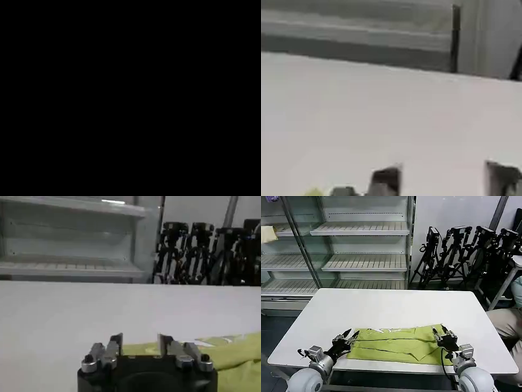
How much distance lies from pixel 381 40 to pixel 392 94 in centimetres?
58.0

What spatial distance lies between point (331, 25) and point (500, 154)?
83.3 centimetres

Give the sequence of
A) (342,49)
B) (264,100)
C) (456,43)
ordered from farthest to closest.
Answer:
(342,49) → (456,43) → (264,100)

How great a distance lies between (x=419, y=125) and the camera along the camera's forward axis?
46.2cm

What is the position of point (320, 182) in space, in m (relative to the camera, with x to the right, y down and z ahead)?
(-0.057, 0.069, 0.362)

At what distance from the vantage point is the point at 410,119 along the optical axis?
0.476 metres

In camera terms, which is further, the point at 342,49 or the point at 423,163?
the point at 342,49

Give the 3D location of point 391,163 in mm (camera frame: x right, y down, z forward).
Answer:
(1, 59, 390)

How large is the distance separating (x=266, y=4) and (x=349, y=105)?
0.988 metres

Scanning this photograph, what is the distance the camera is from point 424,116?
484mm

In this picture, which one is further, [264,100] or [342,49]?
[342,49]

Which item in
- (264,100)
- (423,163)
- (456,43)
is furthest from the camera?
(456,43)

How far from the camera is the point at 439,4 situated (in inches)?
55.22

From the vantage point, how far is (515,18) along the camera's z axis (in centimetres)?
150.1

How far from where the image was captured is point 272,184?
1.177ft

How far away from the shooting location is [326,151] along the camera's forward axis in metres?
0.411

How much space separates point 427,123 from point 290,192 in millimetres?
174

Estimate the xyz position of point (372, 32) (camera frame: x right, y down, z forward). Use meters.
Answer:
(-0.047, -0.167, 1.104)

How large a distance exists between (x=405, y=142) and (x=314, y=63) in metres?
0.278

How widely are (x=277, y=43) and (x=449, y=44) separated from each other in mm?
760

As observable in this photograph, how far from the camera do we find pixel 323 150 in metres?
0.411

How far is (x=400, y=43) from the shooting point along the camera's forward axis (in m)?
1.088
